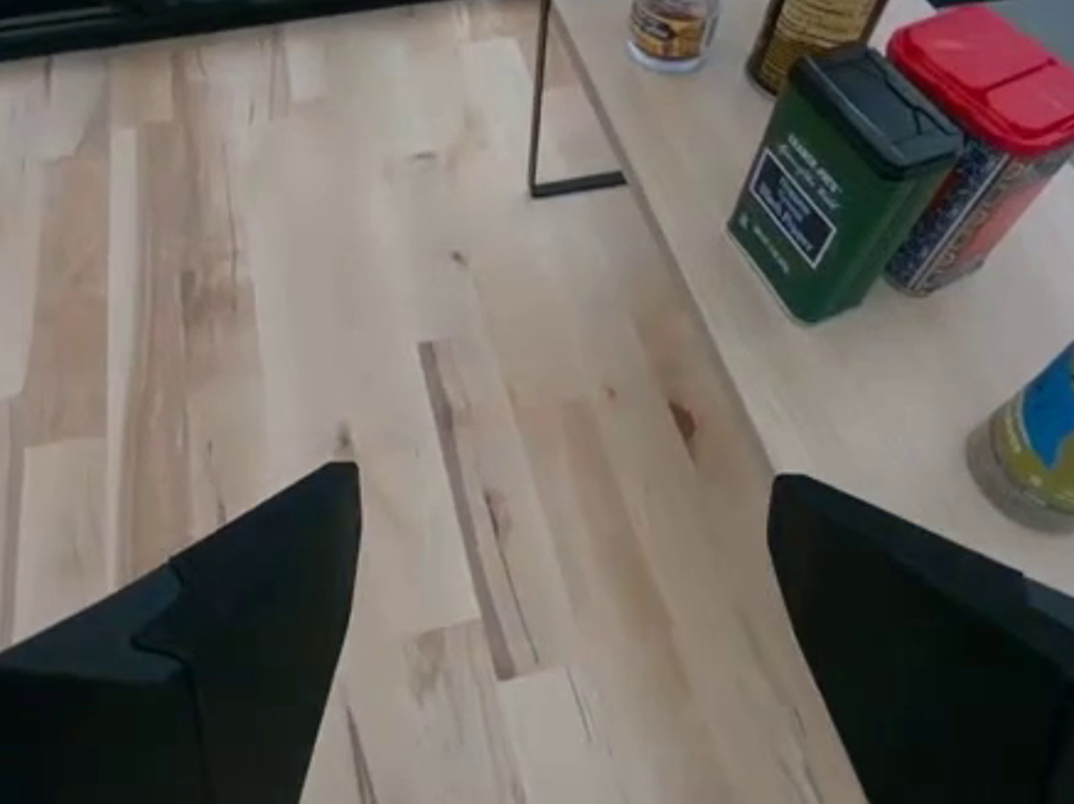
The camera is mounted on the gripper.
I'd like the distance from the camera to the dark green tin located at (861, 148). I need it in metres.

Approximately 0.248 m.

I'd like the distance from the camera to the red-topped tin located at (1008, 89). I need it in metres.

Approximately 0.260 m.

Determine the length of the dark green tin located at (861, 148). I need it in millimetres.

Approximately 85 mm.

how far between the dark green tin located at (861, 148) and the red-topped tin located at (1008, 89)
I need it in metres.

Approximately 0.061 m.

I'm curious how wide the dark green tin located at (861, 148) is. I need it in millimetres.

Approximately 58 mm.

